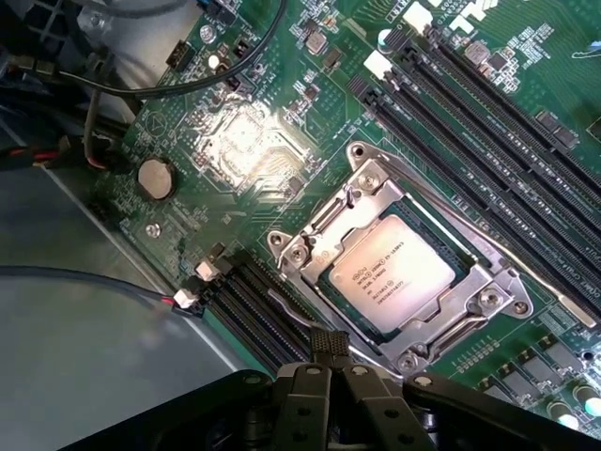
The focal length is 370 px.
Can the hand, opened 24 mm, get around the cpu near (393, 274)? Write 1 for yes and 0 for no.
0
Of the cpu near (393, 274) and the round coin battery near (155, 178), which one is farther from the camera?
The farther one is the round coin battery.
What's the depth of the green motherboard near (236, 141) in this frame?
It's 17.5 cm away.
